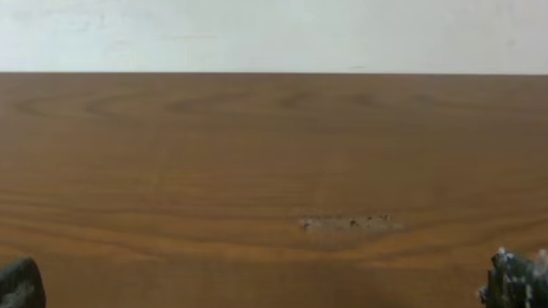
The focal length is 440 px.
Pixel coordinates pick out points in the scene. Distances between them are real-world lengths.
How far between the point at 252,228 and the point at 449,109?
28.9 cm

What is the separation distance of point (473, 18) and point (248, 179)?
1.203ft

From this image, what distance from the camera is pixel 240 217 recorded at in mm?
357

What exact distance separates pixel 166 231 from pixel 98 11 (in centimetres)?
35.5

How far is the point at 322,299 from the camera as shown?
0.956 feet

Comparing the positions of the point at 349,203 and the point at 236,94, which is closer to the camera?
the point at 349,203

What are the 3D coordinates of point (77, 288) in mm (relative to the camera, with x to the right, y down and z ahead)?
(-136, 92, 300)

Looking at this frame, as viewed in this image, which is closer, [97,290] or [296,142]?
[97,290]

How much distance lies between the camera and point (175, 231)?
1.135ft

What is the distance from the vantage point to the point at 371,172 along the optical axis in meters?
0.408

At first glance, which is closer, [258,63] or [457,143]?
[457,143]

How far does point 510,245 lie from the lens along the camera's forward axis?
0.330 metres

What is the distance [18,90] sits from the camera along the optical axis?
0.561 m

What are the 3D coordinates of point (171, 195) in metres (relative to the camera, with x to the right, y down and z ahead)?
(-0.090, 0.036, 0.382)

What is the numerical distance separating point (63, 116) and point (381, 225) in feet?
1.234

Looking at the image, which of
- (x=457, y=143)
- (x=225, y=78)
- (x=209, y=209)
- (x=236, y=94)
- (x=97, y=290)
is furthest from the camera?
(x=225, y=78)

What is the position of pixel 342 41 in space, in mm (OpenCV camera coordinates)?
(88, -145, 572)

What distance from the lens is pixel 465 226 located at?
34.7cm

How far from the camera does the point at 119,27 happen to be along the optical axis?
0.570m

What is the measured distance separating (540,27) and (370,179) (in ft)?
1.137

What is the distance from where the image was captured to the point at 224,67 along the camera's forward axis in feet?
1.948

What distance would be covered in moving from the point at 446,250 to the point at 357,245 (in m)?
0.063

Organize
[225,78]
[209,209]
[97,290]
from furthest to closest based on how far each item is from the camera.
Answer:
[225,78] → [209,209] → [97,290]
